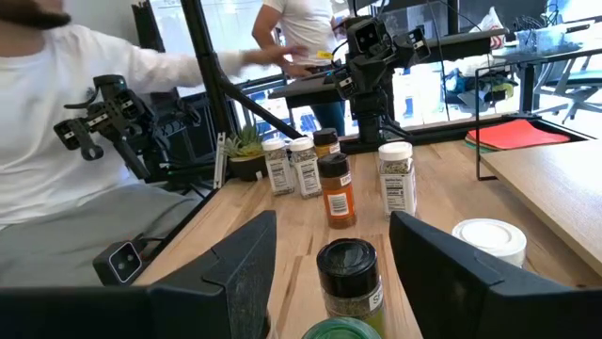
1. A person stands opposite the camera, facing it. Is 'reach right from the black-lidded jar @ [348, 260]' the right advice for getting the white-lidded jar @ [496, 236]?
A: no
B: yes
A: no
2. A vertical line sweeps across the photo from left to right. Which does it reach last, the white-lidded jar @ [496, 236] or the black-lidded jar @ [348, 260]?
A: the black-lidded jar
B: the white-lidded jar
B: the white-lidded jar
